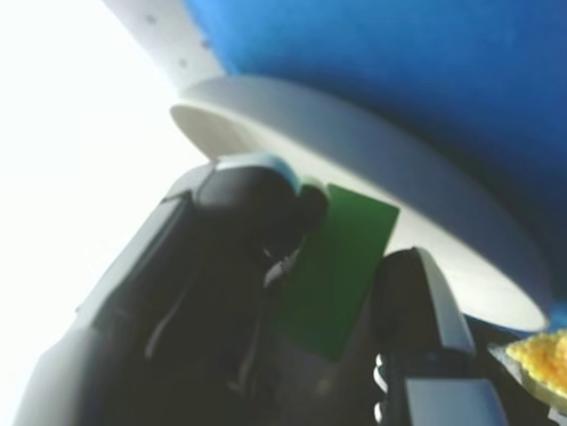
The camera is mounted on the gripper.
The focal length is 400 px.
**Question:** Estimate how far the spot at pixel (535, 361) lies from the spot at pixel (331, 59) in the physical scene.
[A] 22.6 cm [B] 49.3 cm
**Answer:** [A]

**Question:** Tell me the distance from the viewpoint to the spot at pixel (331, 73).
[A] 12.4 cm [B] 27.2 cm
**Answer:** [A]

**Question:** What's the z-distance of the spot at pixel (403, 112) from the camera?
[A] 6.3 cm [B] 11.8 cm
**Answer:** [B]

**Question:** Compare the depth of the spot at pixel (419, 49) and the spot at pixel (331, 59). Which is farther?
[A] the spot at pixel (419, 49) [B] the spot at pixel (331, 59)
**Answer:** [B]

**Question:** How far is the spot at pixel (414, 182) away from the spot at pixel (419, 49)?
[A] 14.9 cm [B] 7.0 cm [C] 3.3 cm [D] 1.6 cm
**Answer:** [C]

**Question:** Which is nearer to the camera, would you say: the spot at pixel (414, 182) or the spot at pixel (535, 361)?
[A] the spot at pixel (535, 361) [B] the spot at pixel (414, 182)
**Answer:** [B]

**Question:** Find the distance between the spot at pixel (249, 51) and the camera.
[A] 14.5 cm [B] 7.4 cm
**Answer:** [A]

